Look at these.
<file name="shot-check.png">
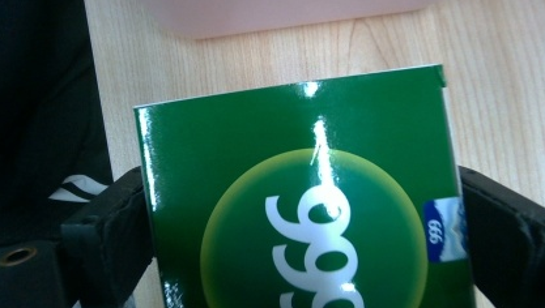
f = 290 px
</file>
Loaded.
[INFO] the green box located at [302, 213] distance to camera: 6.1 centimetres.
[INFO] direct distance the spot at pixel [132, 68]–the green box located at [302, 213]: 12.2 centimetres.
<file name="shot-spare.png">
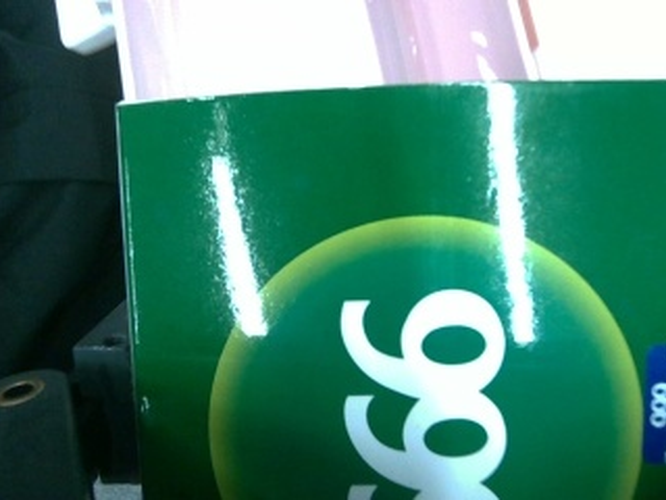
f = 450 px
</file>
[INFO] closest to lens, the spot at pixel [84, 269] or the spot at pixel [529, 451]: The spot at pixel [529, 451].
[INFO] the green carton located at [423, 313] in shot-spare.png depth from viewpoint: 6.3 centimetres.
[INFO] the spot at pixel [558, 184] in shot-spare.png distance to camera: 6.0 centimetres.
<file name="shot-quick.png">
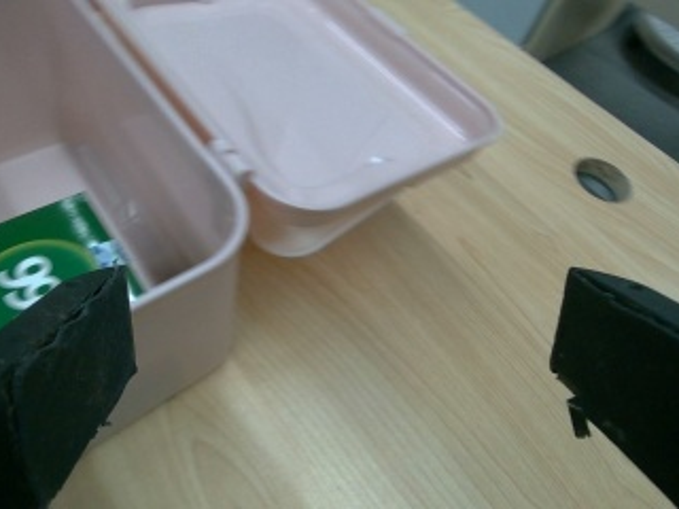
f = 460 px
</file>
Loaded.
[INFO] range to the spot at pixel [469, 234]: 35.1 centimetres.
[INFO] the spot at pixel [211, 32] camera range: 30.9 centimetres.
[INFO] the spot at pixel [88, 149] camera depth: 30.5 centimetres.
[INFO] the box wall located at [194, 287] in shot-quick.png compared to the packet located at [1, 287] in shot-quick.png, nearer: The box wall.
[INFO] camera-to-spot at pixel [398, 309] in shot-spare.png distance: 6.3 centimetres.
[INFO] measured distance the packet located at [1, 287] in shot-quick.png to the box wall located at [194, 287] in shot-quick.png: 9.4 centimetres.
